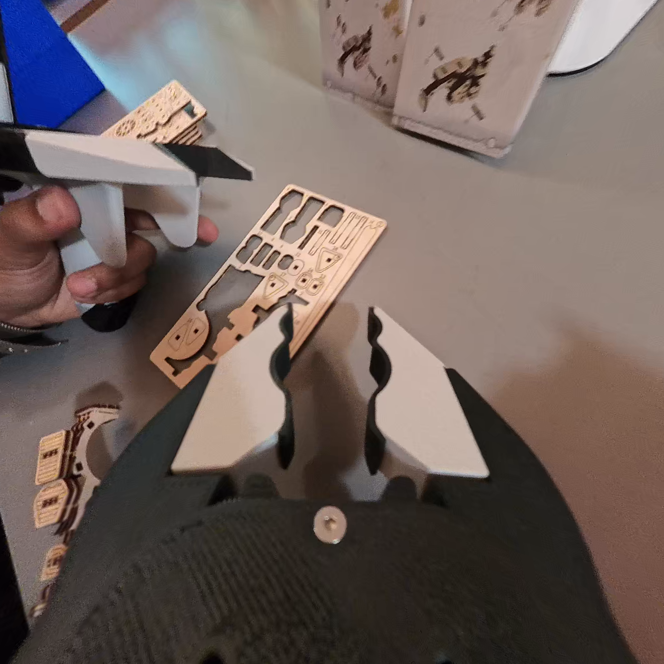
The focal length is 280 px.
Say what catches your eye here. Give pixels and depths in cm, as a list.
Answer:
- partly built subassembly (68, 463): 13.9 cm
- tabletop (503, 287): 15.5 cm
- half-emptied wooden parts sheet (316, 258): 19.0 cm

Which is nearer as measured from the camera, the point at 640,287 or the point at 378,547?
the point at 378,547

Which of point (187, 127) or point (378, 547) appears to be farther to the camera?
point (187, 127)

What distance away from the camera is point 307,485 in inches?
5.67

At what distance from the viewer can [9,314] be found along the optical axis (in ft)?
0.620

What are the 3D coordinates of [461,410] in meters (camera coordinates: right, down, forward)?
(0.036, 0.022, 0.077)

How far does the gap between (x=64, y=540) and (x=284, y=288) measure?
0.171 m

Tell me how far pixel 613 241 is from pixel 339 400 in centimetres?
16.9

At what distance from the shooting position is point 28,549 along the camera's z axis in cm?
16.9

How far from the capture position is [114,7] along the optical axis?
466 millimetres

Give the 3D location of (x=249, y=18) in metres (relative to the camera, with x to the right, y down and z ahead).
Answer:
(-0.100, -0.378, 0.336)

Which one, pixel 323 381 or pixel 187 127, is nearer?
pixel 323 381

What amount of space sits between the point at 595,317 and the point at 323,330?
14.1cm

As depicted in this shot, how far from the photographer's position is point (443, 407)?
7.8 cm

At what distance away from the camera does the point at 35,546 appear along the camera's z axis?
0.168m

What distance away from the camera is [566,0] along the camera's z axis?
128 mm

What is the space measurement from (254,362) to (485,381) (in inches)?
4.51

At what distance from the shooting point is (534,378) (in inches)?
5.34
